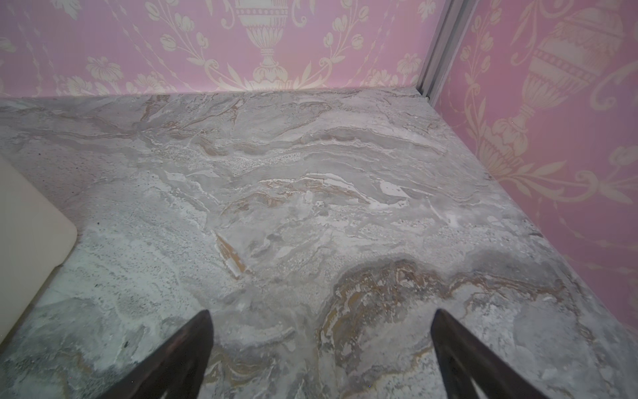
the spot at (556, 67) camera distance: 27 cm
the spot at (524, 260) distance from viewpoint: 21 cm
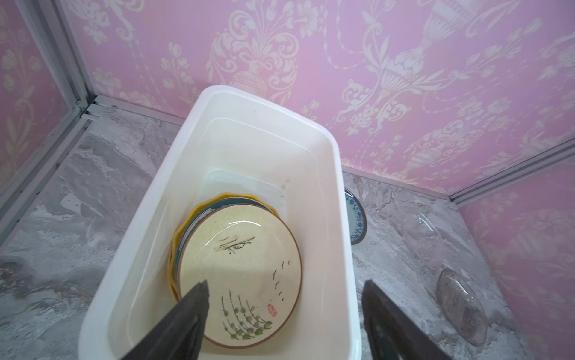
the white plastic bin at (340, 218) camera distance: 27 cm
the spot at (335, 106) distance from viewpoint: 47 cm
